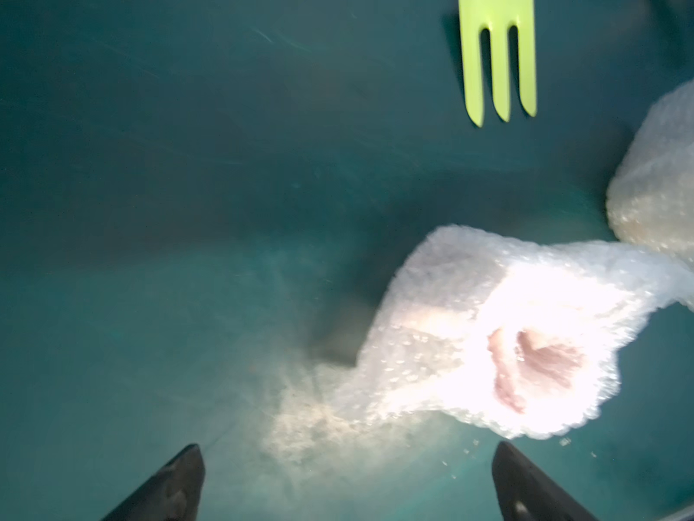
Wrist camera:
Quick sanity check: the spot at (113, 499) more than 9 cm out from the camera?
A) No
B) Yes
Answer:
B)
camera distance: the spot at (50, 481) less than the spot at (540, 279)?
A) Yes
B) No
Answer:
B)
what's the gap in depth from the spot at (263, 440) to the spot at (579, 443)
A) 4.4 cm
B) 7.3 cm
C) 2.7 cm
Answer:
B)
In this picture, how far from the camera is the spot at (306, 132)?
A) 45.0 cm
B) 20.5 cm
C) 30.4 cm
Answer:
B)
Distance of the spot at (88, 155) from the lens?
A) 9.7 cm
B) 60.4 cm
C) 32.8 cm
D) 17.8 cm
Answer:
D)
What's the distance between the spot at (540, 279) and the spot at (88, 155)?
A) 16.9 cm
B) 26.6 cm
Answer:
B)
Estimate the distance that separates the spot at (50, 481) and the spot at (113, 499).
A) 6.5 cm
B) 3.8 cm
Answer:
B)
